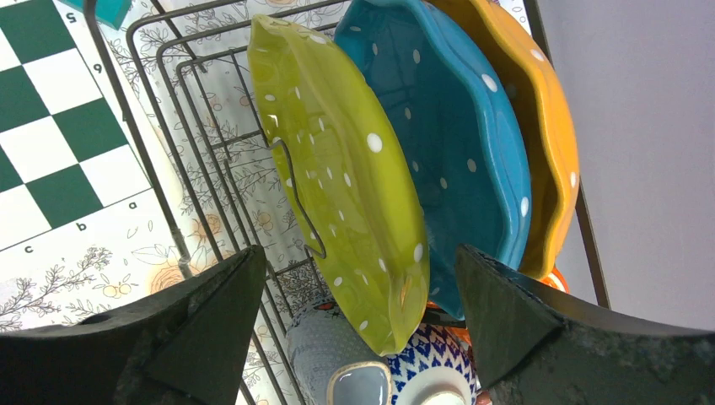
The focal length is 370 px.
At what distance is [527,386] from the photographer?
0.271ft

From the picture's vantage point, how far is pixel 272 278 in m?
0.310

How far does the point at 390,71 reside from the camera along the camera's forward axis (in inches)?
8.60

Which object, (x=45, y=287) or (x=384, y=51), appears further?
(x=45, y=287)

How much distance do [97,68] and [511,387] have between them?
32.3 centimetres

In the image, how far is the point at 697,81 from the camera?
27.4 cm

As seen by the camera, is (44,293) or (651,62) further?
(651,62)

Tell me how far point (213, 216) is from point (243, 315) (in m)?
0.194

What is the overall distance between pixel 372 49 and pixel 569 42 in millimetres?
255

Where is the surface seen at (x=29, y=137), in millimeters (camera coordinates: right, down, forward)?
(-235, -49, 256)

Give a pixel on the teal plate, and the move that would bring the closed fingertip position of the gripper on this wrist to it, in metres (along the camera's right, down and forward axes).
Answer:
(456, 127), offset (0.044, -0.054, 0.018)

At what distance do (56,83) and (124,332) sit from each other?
0.285 m

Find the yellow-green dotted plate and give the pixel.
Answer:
(346,186)

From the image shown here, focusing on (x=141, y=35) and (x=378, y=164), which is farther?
(x=141, y=35)

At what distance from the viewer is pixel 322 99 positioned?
129 mm

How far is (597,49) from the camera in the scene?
34.1 cm

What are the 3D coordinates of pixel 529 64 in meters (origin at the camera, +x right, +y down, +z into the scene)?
(0.067, -0.057, 0.144)

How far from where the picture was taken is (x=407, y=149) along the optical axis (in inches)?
9.14

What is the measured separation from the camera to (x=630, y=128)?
32.8cm

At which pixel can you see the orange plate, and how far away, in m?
[540,110], 0.144 m
